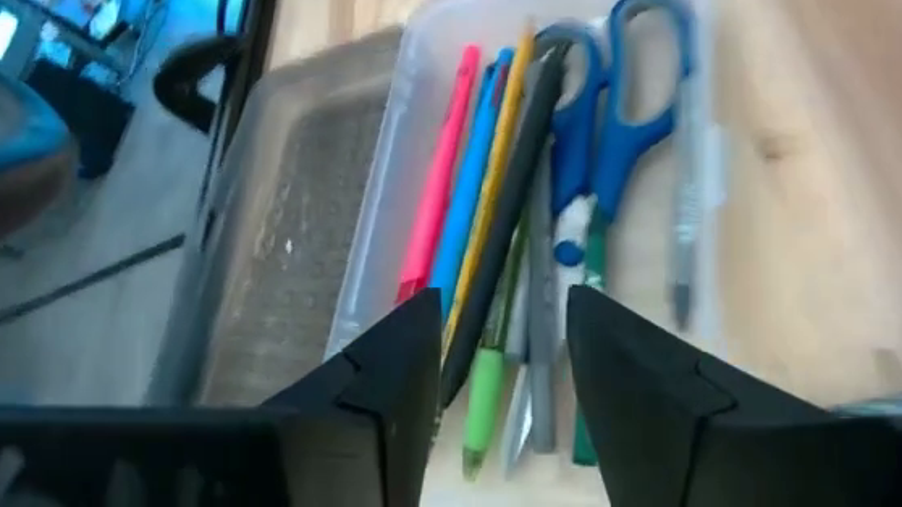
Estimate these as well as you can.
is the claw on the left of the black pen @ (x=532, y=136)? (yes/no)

yes

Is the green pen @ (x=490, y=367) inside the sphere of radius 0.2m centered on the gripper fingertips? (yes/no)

yes

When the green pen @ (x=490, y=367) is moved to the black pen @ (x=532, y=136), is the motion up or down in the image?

up

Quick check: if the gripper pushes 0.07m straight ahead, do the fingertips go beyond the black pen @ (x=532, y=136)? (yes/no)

no

